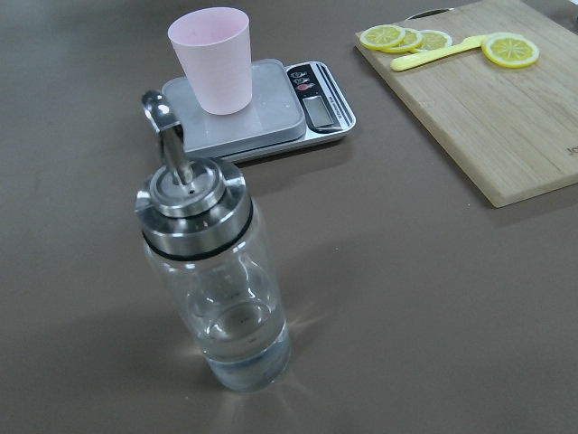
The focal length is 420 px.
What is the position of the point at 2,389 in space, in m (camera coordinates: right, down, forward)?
(-0.215, 0.130, 0.310)

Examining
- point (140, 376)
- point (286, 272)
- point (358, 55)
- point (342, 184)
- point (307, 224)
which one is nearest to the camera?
point (140, 376)

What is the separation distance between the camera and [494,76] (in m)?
0.468

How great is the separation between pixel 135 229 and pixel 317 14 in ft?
1.497

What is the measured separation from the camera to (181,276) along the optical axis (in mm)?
191

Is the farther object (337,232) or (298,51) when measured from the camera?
(298,51)

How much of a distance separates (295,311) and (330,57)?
14.96 inches

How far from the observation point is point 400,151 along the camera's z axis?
0.430 metres

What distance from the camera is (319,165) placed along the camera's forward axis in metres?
0.430

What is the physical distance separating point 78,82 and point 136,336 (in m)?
0.436

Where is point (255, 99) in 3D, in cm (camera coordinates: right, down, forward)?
(-3.8, -12.5, 45.2)

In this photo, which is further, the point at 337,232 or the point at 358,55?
the point at 358,55

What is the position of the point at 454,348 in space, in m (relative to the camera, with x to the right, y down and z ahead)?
(0.116, 0.093, 0.293)

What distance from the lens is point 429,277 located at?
1.089 feet

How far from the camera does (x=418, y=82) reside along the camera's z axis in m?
0.477

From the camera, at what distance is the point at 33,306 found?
355mm

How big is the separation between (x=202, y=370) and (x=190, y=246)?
0.528 feet

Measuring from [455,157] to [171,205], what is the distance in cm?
31.9

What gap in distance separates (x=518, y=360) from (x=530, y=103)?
0.909 feet

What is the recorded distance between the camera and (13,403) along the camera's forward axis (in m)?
0.302

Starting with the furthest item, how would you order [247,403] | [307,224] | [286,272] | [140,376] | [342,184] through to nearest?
[342,184] > [307,224] > [286,272] > [140,376] > [247,403]

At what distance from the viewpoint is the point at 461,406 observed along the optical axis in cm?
26.8

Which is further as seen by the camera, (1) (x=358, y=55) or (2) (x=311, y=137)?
(1) (x=358, y=55)
